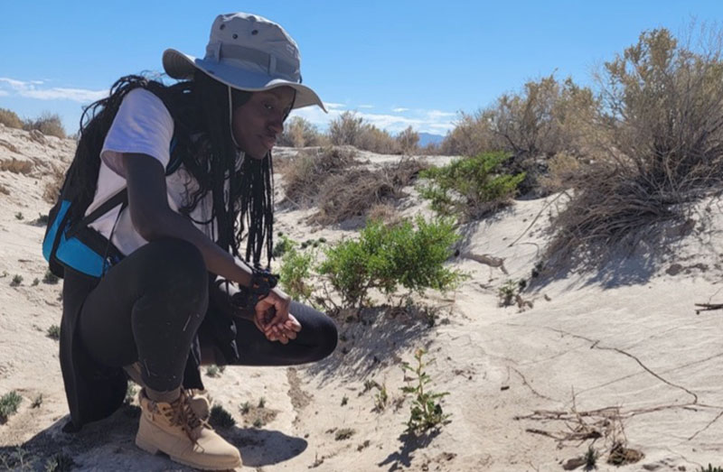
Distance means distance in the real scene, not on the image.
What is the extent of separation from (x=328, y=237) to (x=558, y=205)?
3.35 meters

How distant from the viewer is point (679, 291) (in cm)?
386

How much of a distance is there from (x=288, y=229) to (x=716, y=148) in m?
5.81

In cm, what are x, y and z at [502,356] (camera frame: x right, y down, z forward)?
(77, 65, 359)

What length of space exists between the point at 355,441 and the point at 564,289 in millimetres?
2241

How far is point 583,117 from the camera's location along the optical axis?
20.5 ft

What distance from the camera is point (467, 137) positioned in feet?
38.6

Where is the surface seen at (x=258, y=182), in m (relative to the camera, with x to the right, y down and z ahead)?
(-0.44, -0.23, 2.85)

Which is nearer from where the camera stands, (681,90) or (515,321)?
(515,321)

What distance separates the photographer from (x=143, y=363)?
2.38 meters

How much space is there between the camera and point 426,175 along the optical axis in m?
7.79

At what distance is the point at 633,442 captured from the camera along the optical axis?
236 centimetres

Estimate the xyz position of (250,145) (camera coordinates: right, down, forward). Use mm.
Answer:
(-435, -355, 2590)

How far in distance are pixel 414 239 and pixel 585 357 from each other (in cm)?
166

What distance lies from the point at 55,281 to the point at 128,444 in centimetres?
251

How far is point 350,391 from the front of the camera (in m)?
3.79

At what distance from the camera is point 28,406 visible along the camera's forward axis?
3.06 metres

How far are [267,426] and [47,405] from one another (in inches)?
40.7

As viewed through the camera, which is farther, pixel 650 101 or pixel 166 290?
pixel 650 101

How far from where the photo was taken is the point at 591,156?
626 centimetres

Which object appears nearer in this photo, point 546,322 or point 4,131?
point 546,322

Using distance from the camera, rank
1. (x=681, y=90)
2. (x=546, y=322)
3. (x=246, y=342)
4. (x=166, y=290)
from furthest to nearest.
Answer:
(x=681, y=90) → (x=546, y=322) → (x=246, y=342) → (x=166, y=290)

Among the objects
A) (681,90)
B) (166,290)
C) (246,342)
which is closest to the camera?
(166,290)
